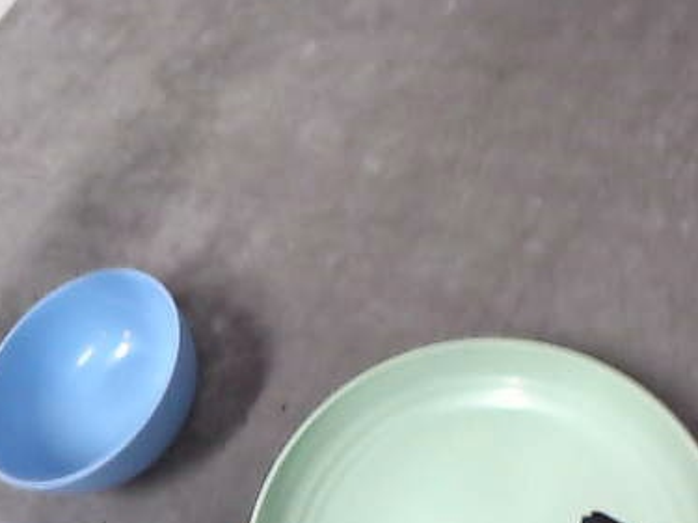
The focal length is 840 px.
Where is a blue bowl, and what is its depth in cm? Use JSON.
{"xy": [88, 388], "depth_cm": 51.9}
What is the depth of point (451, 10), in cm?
55.6
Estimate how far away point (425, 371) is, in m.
0.40
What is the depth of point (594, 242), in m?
0.42
